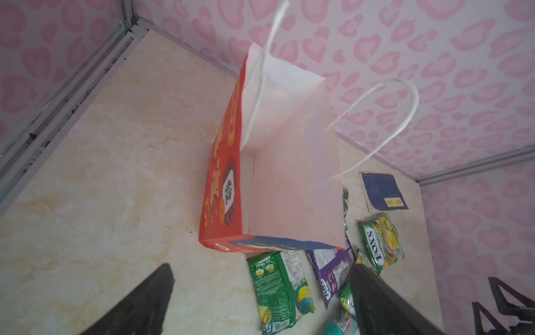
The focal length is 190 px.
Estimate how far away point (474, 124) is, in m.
0.567
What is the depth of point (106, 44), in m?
0.457
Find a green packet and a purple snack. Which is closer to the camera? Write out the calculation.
Green packet: at (281, 285), depth: about 38.9 cm
Purple snack: at (331, 263), depth: about 46.0 cm
Depths: 38.9 < 46.0
Answer: green packet
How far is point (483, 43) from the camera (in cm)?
40.6
